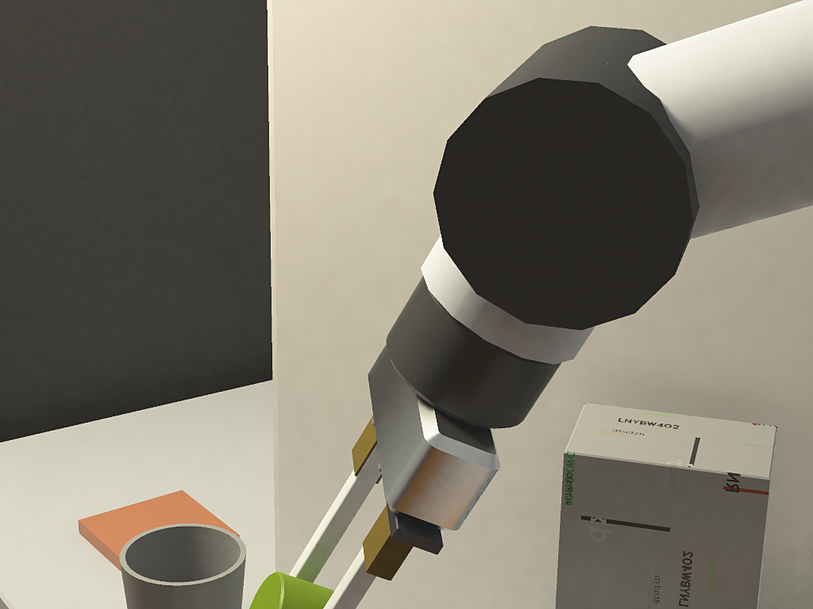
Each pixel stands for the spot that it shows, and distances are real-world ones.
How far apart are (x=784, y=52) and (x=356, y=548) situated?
47.9 centimetres

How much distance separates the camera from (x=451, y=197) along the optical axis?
614mm

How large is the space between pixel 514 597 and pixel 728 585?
0.18m

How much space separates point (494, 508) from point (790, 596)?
170 millimetres

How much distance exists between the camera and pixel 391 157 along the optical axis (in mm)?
877

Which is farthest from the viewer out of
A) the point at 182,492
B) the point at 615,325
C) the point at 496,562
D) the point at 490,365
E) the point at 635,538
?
the point at 182,492

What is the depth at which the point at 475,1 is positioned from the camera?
83.1cm

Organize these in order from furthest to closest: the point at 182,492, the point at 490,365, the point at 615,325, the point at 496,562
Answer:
the point at 182,492, the point at 496,562, the point at 615,325, the point at 490,365

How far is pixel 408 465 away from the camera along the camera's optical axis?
65.8cm

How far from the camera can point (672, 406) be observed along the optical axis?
86.5 centimetres

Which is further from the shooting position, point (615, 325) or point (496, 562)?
point (496, 562)

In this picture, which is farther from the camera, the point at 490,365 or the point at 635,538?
the point at 635,538

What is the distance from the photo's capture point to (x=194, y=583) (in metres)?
0.81

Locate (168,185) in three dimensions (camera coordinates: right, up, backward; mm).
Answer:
(-182, 91, -1244)

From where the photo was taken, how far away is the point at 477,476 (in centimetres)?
65.9

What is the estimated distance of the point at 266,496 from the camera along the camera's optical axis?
1.13 metres

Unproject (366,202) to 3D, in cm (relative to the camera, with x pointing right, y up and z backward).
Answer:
(-2.2, 5.6, -89.1)

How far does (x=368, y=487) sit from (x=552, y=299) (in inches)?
6.93

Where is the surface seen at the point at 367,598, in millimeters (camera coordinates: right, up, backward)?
(-24, -177, -977)

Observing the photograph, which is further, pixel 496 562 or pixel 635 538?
pixel 496 562

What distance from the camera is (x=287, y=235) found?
915 millimetres

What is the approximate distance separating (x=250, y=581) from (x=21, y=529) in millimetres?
170

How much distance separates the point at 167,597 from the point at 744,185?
14.82 inches
